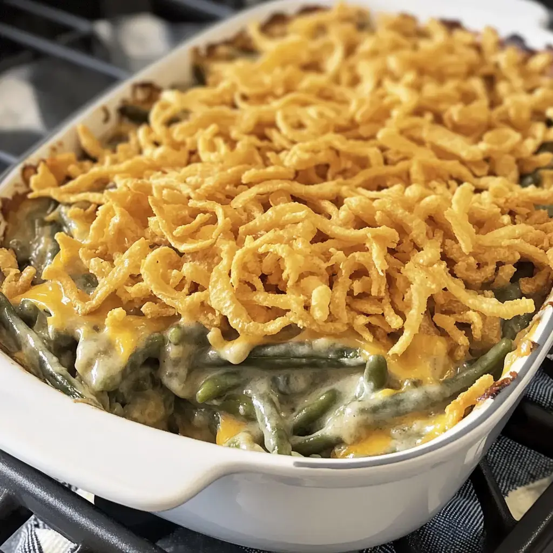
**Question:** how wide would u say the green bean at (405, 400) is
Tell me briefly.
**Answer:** I'd say 0.3in.

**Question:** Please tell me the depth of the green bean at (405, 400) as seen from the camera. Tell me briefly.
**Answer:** Looks like 16.5in.

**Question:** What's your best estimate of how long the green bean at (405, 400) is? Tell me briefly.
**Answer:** 3.7in end to end.

